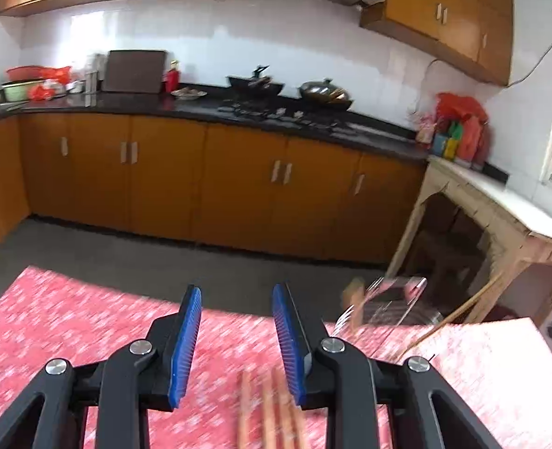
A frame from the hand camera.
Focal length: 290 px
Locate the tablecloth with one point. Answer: 53,336
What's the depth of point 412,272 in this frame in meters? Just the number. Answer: 1.44
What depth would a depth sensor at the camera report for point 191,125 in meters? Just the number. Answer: 1.22
